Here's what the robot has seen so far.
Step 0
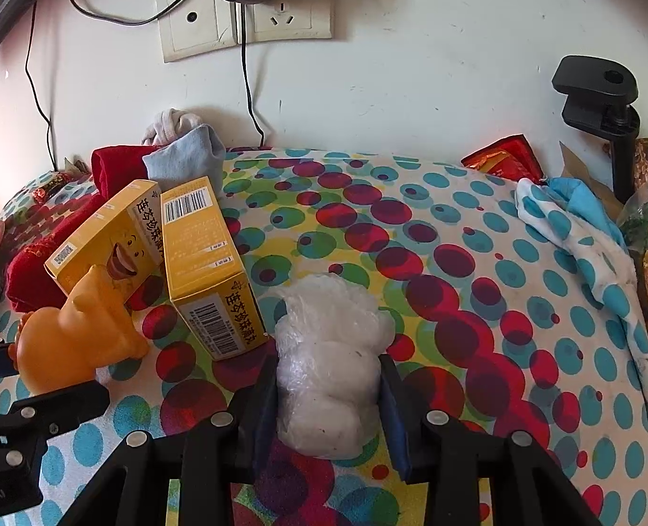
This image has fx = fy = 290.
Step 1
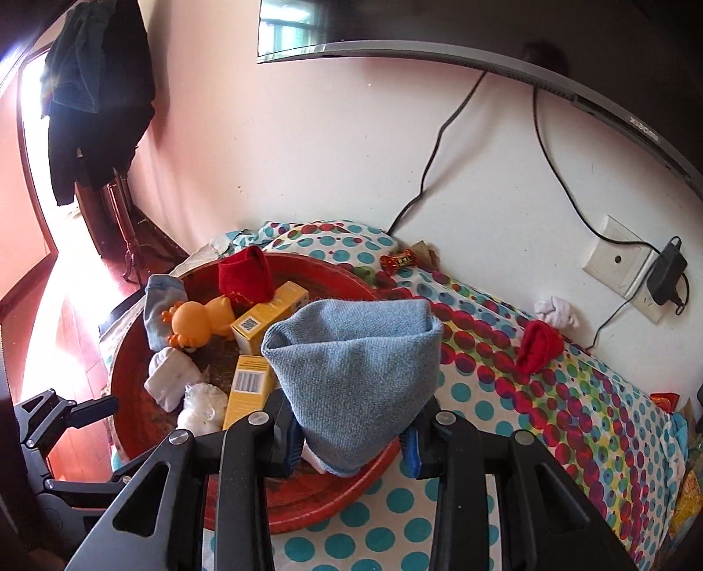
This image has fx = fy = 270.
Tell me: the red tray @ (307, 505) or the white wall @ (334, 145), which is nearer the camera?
red tray
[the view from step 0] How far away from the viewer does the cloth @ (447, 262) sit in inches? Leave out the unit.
6.7
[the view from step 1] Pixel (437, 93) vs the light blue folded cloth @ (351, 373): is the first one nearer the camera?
Nope.
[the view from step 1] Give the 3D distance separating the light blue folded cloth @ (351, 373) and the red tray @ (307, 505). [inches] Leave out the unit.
7.5
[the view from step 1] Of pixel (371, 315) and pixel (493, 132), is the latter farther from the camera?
Yep.
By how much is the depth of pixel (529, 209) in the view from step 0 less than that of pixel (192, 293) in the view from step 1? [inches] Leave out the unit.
5.0
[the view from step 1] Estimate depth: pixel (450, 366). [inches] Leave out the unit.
11.4
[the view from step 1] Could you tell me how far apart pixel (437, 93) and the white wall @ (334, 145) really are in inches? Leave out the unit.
7.9
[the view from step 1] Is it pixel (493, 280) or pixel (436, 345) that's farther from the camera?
pixel (493, 280)
